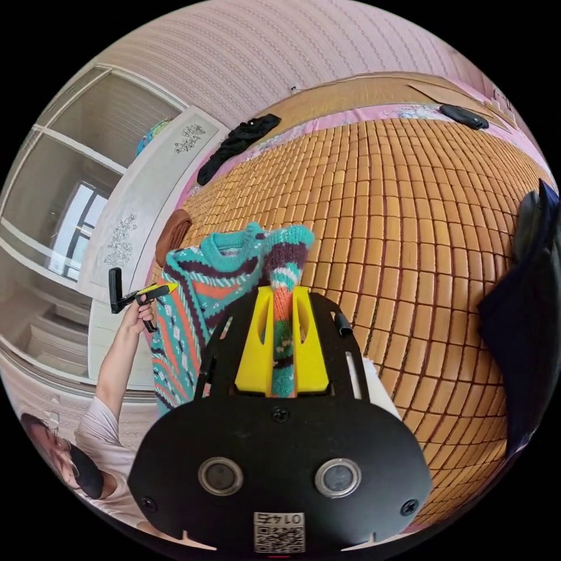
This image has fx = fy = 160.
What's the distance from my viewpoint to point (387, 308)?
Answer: 171mm
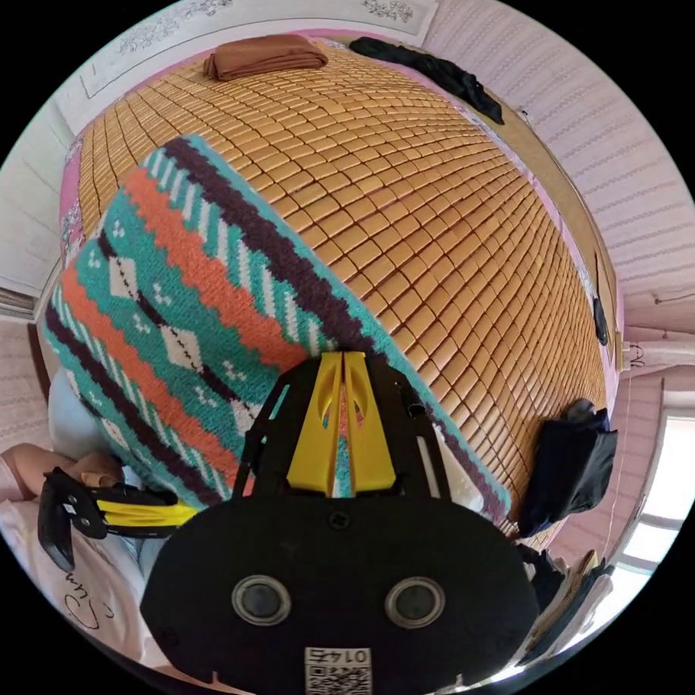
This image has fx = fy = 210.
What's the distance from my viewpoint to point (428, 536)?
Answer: 38mm
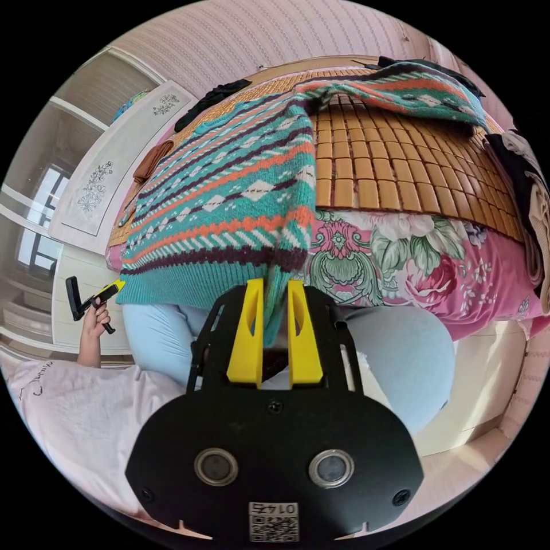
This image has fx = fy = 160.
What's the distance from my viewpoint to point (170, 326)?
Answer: 344mm
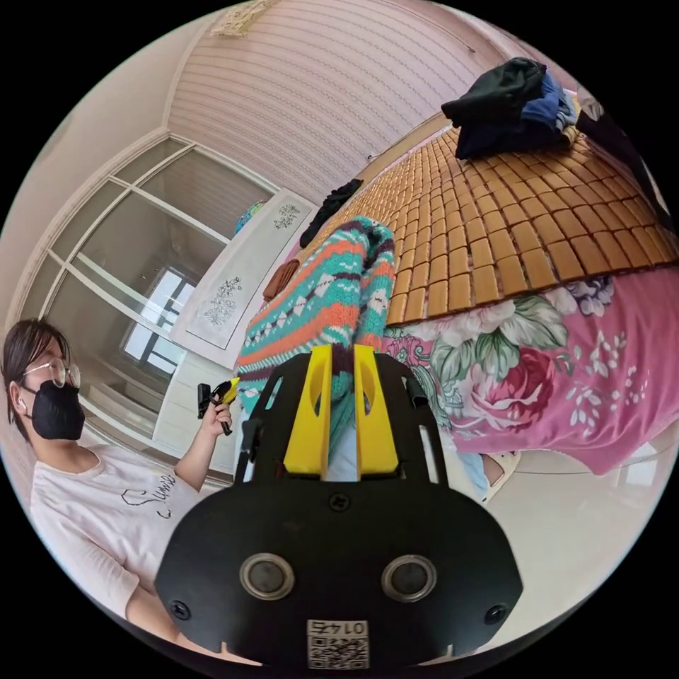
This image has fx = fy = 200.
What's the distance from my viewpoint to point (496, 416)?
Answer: 113mm
